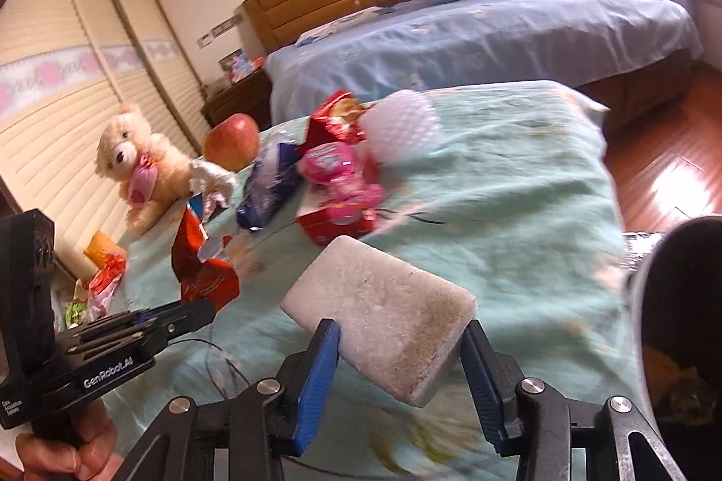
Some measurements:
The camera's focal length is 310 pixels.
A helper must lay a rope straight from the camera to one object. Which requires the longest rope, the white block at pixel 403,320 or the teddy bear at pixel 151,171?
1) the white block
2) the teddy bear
2)
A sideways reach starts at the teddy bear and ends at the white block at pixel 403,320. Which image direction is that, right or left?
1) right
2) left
1)
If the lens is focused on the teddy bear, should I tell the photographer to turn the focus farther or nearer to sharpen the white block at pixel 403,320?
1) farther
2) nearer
2)
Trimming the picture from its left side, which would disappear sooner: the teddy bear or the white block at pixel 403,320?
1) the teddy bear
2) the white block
1)
